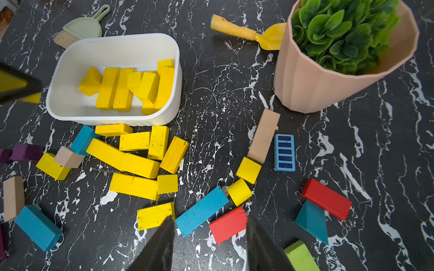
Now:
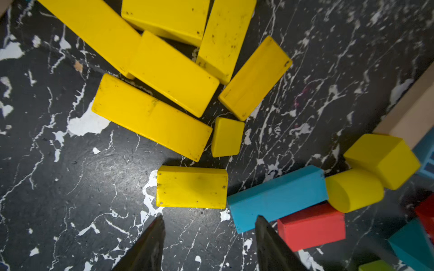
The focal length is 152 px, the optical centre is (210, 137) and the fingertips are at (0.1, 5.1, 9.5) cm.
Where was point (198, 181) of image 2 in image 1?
[156, 210]
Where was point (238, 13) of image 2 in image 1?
[160, 133]
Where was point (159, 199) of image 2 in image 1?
[139, 225]
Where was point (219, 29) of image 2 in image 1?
[154, 141]
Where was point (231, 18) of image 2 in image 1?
[158, 136]
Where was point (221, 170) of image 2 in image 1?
[169, 202]
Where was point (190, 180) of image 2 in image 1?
[152, 211]
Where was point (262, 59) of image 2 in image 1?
[174, 145]
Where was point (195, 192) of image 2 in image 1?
[156, 217]
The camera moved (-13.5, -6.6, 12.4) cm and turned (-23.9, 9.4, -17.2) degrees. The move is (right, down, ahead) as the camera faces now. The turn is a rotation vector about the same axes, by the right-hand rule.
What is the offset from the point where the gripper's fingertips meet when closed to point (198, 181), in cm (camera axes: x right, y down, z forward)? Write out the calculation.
In image 1: (156, 210)
Lens distortion: small
With the camera's turn undone = (156, 210) rotated by (23.9, -9.4, 17.2) degrees = (122, 123)
Parallax in x = 122 - 198 = -76 px
Pixels from centre = 122 - 210 = -88 px
Depth = (focal length · move right - pixels from centre · move ahead) / parallax = (152 · (-13.5) - (-88) · 12.4) / (-76) = (-2052 - (-1091.2)) / (-76) = -960.8 / (-76) = 12.6 cm
Right of the camera ≈ -1.0 cm
Down from the camera ≈ 3.4 cm
From the fingertips = (right, down, depth) - fingertips = (-1.0, 3.4, 12.6) - (0.1, 5.1, 9.5) = (-1.1, -1.7, 3.1) cm
If I closed now, would that point be between the fingertips? no
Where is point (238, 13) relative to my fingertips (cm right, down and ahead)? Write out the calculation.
In image 1: (160, 133)
Lens distortion: small
With the camera's turn undone = (160, 133) rotated by (23.9, -9.4, 17.2) degrees = (136, 39)
Parallax in x = 136 - 238 = -102 px
Pixels from centre = 136 - 210 = -74 px
Depth = (focal length · move right - pixels from centre · move ahead) / parallax = (152 · (-13.5) - (-74) · 12.4) / (-102) = (-2052 - (-917.6)) / (-102) = -1134.4 / (-102) = 11.1 cm
Right of the camera ≈ 2.1 cm
Down from the camera ≈ -8.4 cm
From the fingertips = (right, down, depth) - fingertips = (2.1, -8.4, 11.1) - (0.1, 5.1, 9.5) = (2.0, -13.5, 1.6) cm
If I closed now, would that point be between the fingertips? no
